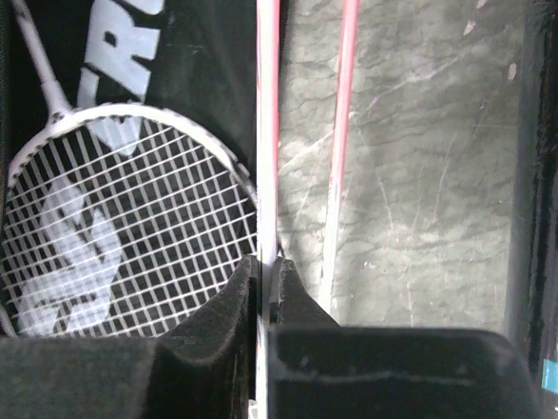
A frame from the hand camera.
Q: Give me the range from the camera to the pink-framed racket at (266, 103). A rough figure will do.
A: About 13cm.
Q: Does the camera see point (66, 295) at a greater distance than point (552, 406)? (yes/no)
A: Yes.
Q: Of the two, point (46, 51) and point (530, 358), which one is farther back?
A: Point (46, 51).
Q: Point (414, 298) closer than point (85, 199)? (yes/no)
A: Yes.
